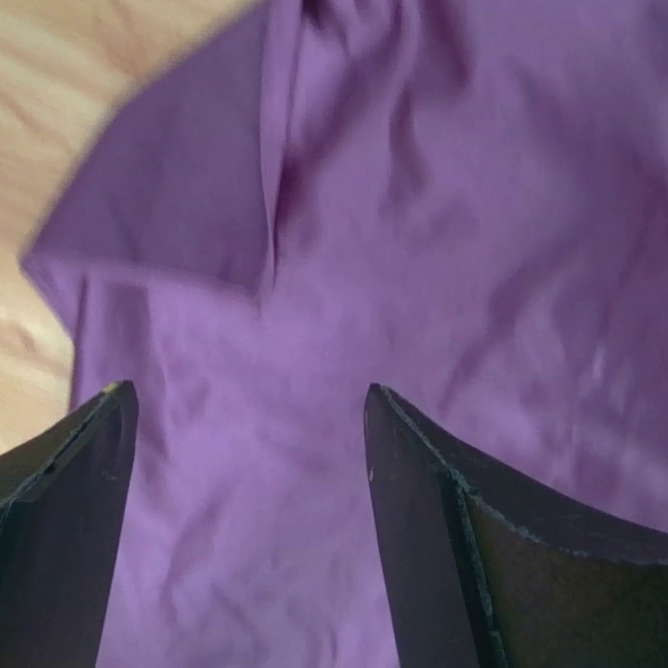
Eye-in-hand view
Question: From the jaws, how far left or right is the cloth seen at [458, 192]? I need it in m.
Answer: 0.109 m to the right

Question: Give me the depth of the cloth. I need it in m.
Answer: 0.345 m

